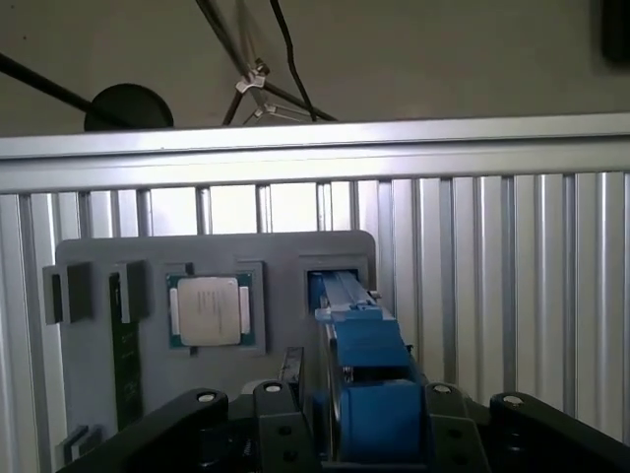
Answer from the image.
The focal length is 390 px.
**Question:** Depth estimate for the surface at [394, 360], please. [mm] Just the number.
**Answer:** 114

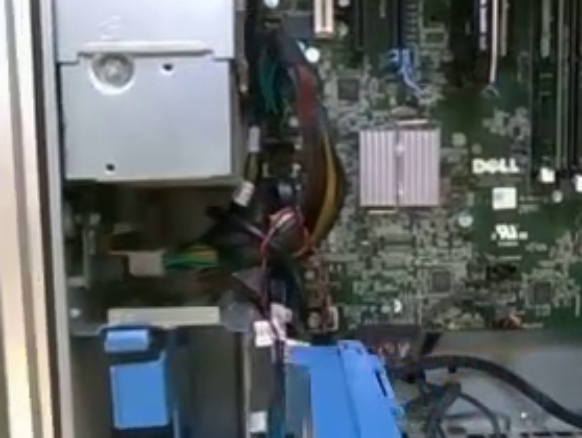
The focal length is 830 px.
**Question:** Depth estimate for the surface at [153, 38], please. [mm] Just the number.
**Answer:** 320

